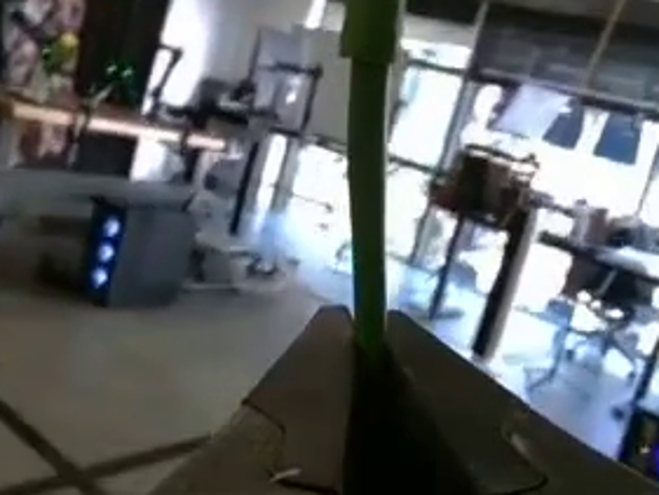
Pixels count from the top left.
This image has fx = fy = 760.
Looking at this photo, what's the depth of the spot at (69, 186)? 131.5 inches
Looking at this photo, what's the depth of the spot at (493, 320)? 172.7 inches
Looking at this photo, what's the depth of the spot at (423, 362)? 3.4 inches
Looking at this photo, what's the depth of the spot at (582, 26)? 197.5 inches
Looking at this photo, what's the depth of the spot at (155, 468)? 90.3 inches
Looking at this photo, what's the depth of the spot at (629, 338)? 178.1 inches
